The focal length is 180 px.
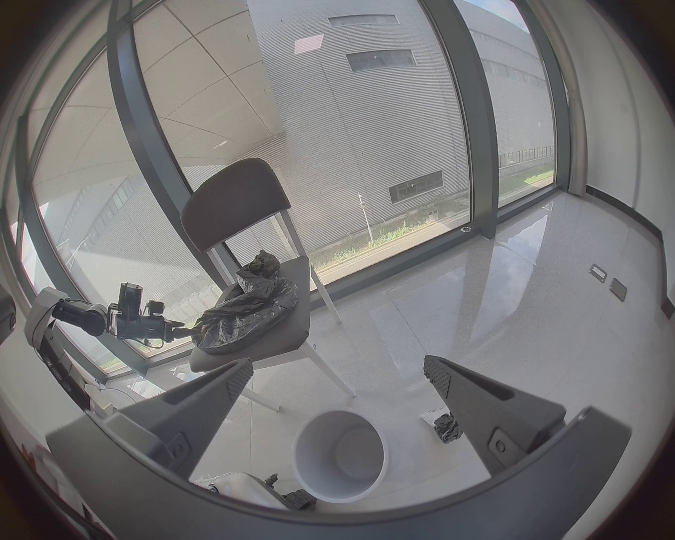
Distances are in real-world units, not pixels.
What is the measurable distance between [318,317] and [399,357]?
469 millimetres

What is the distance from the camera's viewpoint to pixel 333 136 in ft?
2.189

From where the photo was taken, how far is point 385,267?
98.2cm

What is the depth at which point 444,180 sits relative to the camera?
854 millimetres

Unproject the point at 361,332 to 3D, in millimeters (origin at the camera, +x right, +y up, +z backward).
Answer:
(113, -282, -793)

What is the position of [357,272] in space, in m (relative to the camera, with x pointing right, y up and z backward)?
(0.121, -0.015, -1.036)

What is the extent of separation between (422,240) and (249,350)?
40.91 inches

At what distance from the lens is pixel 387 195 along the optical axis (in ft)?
2.789

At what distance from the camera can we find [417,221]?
0.956 metres

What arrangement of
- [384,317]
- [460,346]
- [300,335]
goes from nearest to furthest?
[300,335] → [460,346] → [384,317]

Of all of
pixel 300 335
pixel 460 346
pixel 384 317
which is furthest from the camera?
pixel 384 317

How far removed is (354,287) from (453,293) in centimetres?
50.7

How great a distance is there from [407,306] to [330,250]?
18.83 inches

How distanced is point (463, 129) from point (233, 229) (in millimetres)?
1249

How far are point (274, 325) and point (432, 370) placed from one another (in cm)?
36.9

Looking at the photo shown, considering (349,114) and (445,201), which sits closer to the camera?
(349,114)

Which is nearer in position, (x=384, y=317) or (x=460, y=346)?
(x=460, y=346)

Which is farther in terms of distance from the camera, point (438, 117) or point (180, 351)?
point (180, 351)

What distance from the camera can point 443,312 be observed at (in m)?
0.713

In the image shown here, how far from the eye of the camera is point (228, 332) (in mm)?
397

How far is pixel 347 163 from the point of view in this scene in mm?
737

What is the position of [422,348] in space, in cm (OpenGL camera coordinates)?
(33.7, -30.4, -63.1)

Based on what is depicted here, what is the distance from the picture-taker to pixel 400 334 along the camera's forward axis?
714 millimetres
